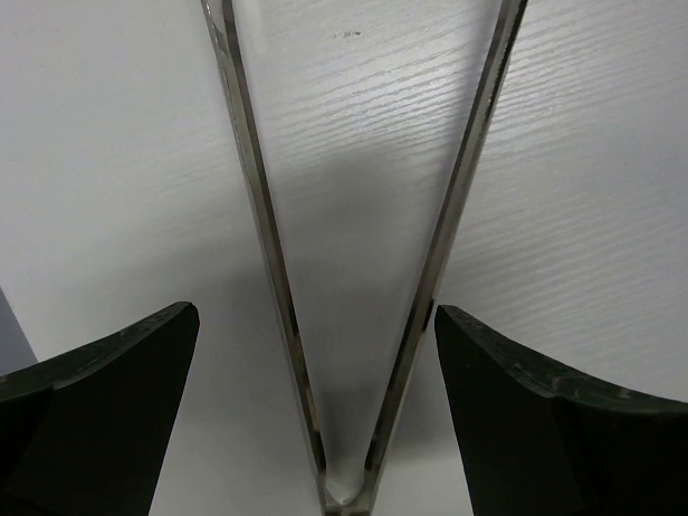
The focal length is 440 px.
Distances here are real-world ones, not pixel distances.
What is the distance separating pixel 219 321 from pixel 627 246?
6.21 inches

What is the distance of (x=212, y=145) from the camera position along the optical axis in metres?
0.162

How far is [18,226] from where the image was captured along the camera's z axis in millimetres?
173

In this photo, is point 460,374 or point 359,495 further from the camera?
point 359,495

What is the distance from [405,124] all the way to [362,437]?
0.419 ft

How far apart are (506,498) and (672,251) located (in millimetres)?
123

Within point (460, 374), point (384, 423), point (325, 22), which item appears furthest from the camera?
point (384, 423)

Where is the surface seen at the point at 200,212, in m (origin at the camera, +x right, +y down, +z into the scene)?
(-0.055, -0.017, 0.168)

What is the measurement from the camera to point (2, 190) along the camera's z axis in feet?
0.560

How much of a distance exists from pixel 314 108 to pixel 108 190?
86 mm

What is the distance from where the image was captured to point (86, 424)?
3.28 inches

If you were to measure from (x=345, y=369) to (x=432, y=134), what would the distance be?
0.318 feet

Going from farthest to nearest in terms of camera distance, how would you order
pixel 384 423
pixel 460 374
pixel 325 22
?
1. pixel 384 423
2. pixel 325 22
3. pixel 460 374

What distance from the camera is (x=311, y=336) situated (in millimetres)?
176

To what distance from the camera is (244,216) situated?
0.549 feet

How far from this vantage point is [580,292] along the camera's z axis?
166 mm

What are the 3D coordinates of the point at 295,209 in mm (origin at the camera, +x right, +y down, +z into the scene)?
(-18, -18, 166)

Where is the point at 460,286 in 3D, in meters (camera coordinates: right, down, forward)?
(0.044, 0.011, 0.168)

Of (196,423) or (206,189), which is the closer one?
(206,189)

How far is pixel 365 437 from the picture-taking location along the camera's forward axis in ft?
0.608

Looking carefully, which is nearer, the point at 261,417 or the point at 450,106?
the point at 450,106

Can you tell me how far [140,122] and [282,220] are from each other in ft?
0.212

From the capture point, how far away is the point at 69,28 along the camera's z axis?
0.156 m
